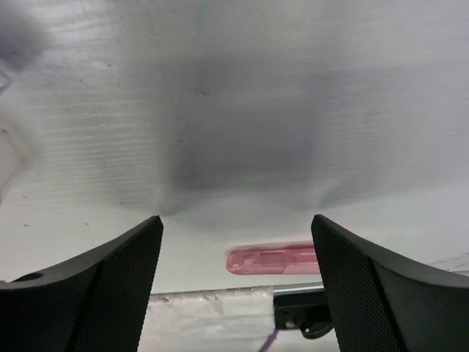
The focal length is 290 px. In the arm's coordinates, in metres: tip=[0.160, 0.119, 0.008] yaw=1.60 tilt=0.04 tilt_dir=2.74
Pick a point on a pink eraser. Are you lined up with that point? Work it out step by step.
Pink eraser: pixel (271, 259)
Spot straight below the gripper: (237, 207)
Gap right in the image ~ 0.022 m
Gap up in the image ~ -0.049 m
Image right, in the arm's axes = (cos(yaw), sin(yaw)) = (cos(1.60), sin(1.60)) = (-0.029, 1.000)
Image up, in the arm's axes = (-sin(yaw), cos(yaw)) = (-1.000, -0.029)
Move = gap right * image right + gap up * image up = 0.022 * (-0.029, 1.000) + (-0.049) * (-1.000, -0.029) = (0.048, 0.023) m
Goal = tip + move = (0.160, 0.119) + (0.048, 0.023) = (0.208, 0.142) m
Distance to move = sqrt(0.048**2 + 0.023**2) = 0.053 m
Lined up (within 0.02 m)? 0.053 >= 0.02, so no
